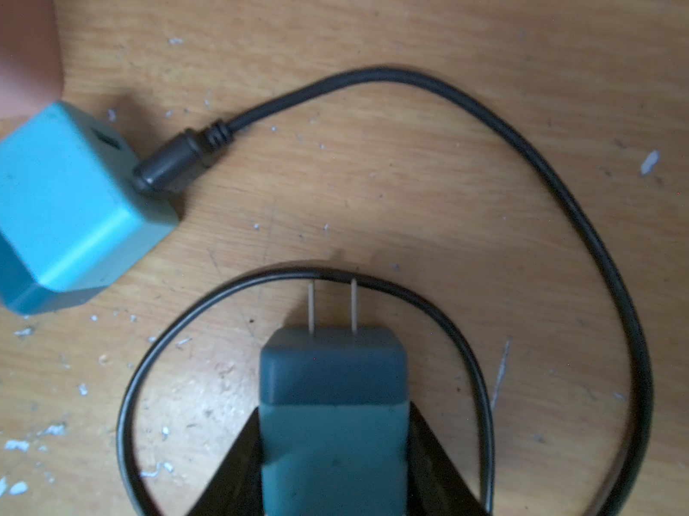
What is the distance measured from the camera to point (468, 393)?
0.338ft

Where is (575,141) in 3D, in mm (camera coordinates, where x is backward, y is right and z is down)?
(-101, 76, -36)

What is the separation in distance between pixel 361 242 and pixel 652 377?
107 mm

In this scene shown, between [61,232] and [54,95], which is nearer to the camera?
[61,232]

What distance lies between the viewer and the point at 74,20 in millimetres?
94

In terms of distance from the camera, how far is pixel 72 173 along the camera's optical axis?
70 millimetres

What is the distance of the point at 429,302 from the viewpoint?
100mm

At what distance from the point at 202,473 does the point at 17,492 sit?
7.0 cm

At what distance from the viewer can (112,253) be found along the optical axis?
78mm

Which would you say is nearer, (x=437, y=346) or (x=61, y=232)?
(x=61, y=232)

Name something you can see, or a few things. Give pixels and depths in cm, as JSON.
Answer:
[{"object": "dark teal adapter", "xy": [334, 370], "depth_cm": 6.9}]

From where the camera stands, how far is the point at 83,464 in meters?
0.100

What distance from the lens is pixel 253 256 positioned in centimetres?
9.9

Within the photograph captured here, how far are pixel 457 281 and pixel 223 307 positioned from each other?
0.081 metres

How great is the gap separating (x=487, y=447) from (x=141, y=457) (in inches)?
4.80

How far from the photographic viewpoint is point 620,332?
0.342 ft

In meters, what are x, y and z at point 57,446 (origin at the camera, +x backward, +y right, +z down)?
(-0.099, -0.105, 0.065)
